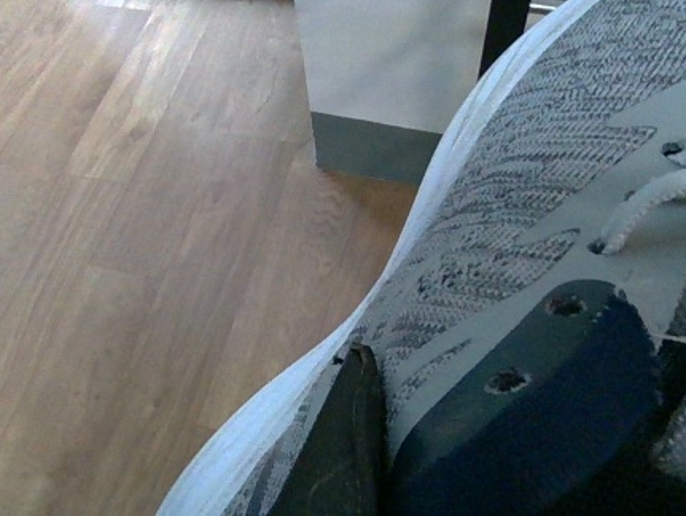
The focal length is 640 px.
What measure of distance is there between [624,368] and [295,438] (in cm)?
6.2

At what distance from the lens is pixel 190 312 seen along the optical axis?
0.820 metres

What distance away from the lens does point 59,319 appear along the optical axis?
0.830 meters

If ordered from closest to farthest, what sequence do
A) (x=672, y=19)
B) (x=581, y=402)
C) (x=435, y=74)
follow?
(x=581, y=402), (x=672, y=19), (x=435, y=74)

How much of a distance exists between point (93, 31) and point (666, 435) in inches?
47.91

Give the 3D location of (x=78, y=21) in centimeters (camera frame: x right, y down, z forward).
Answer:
(-48.4, -43.3, 112.3)

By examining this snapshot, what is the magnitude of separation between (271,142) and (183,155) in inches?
5.34

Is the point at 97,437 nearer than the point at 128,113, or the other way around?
the point at 97,437

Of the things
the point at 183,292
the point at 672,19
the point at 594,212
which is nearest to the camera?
the point at 594,212

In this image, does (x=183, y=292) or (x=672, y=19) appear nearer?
(x=672, y=19)

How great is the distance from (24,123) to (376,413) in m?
1.103

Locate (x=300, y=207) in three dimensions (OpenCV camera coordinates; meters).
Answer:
(-0.061, -0.071, 0.892)

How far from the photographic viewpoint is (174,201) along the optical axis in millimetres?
917

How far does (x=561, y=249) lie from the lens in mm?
99

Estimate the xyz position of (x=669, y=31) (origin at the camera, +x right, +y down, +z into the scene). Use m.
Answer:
(0.068, -0.047, 0.132)

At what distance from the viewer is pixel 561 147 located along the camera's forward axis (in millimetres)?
119

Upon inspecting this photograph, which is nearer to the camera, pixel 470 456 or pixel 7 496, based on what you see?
pixel 470 456

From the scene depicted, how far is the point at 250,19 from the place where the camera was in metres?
1.092

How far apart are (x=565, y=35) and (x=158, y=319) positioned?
740 mm

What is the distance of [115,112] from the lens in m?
1.014

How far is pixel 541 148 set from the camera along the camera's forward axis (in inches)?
4.81

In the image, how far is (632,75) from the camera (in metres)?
0.126
